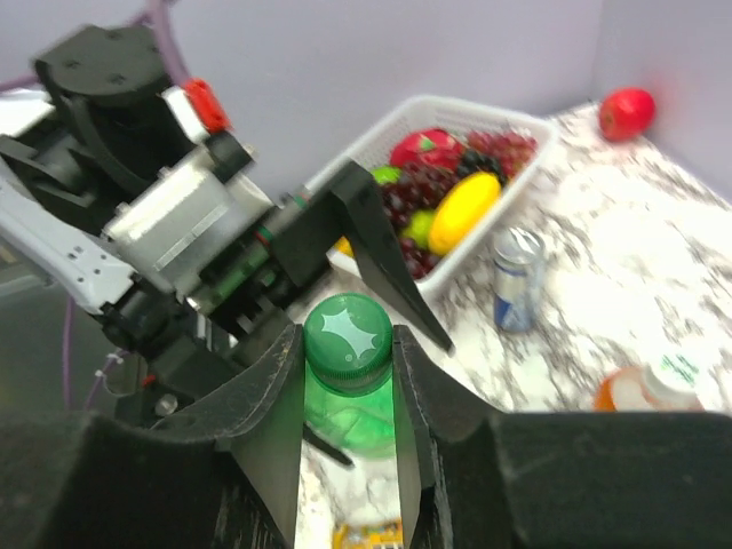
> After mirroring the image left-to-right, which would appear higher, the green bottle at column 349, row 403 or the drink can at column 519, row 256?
the drink can
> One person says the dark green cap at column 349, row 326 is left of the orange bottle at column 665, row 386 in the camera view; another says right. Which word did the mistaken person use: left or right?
right
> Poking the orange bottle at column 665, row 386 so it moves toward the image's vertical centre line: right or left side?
right
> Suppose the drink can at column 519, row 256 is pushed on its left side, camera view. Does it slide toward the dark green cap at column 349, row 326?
no
